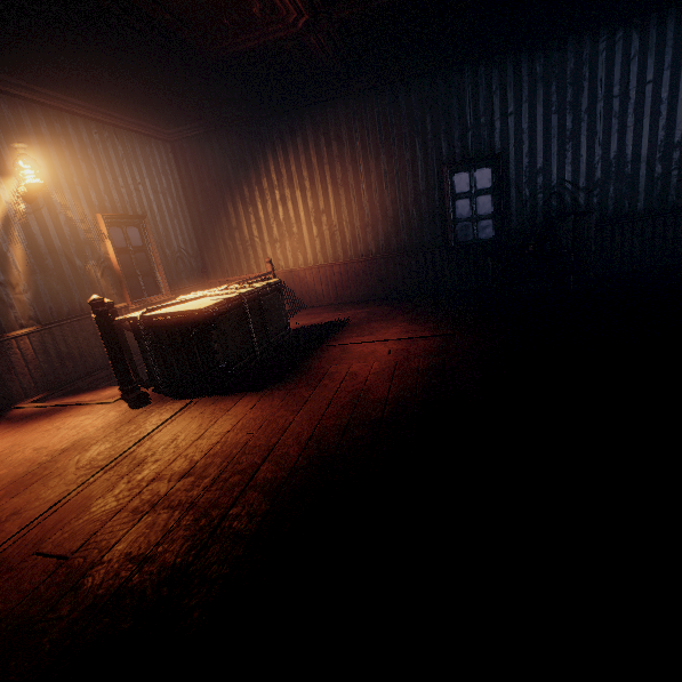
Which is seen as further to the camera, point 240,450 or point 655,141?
point 655,141

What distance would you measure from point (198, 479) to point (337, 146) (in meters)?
6.61

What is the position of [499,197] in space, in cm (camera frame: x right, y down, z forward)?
(286, -258, 660)

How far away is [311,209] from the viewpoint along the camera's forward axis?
24.7 ft

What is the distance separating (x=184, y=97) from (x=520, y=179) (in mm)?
5922

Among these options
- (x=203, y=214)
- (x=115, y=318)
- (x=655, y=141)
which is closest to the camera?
(x=115, y=318)

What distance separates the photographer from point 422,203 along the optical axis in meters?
7.00

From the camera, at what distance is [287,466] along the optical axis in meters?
2.36

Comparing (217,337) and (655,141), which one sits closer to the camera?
(217,337)

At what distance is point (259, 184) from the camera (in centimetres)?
762

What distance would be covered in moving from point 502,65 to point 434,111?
1.20 meters

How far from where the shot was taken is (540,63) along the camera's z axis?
5.96m

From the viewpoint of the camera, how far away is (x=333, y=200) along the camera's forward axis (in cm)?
737

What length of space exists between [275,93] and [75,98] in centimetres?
310

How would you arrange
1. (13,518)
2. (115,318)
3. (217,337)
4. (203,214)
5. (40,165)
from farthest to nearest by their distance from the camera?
(203,214) → (40,165) → (115,318) → (217,337) → (13,518)

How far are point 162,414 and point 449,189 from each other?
6060mm

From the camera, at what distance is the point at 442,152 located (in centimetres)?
666

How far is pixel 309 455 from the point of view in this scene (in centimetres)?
245

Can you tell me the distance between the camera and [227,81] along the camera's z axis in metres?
5.93

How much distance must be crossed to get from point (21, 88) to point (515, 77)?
7275 mm

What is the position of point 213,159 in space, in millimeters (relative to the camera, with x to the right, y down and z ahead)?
(-2641, -3740, 7692)

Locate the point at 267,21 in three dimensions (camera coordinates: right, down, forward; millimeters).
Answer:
(-884, -3865, 4539)

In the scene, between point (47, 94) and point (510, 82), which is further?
point (510, 82)
